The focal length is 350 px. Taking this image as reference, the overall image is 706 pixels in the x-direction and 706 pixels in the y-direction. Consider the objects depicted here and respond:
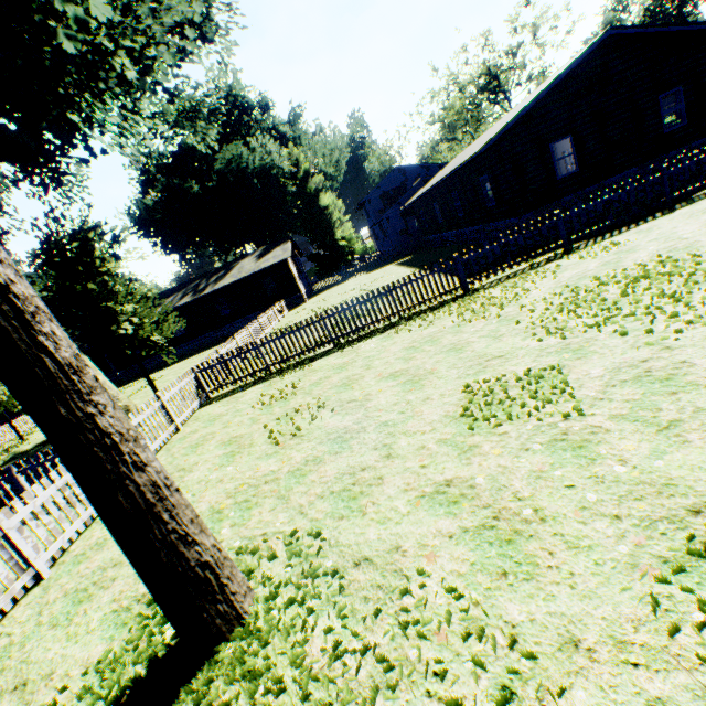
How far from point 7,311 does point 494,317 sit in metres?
8.37

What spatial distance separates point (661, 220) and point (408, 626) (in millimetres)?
13233

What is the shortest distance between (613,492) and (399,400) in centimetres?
367

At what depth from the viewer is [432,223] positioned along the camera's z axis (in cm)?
3108

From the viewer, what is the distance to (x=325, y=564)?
3.67 m

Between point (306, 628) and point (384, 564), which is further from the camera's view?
point (384, 564)

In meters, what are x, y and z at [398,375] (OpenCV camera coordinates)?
(0.99, 0.49, 7.62)

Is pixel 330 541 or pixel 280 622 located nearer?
pixel 280 622

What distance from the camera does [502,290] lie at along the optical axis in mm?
10328

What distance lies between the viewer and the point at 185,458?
821cm

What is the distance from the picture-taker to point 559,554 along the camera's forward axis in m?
2.81

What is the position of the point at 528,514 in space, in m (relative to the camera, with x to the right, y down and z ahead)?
(1.62, 1.49, 3.25)

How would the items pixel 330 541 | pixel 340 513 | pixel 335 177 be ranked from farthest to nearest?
pixel 335 177
pixel 340 513
pixel 330 541

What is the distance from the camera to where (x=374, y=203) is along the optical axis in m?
47.6

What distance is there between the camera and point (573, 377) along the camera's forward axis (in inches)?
195

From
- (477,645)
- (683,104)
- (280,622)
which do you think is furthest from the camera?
(683,104)

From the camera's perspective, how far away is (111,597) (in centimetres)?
459

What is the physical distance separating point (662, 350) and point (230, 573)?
5894 mm

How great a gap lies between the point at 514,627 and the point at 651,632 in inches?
31.2

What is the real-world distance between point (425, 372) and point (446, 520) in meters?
3.90

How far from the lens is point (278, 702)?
2.65 metres

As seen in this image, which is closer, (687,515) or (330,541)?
(687,515)

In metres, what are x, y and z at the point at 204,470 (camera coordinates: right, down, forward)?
(-3.00, 2.38, 7.14)
